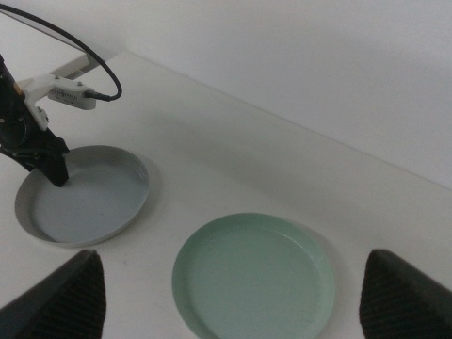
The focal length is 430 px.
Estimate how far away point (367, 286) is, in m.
0.114
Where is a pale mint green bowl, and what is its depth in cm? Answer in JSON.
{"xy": [253, 278], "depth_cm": 51.3}
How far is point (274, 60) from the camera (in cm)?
67.6
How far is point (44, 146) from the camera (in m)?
0.576
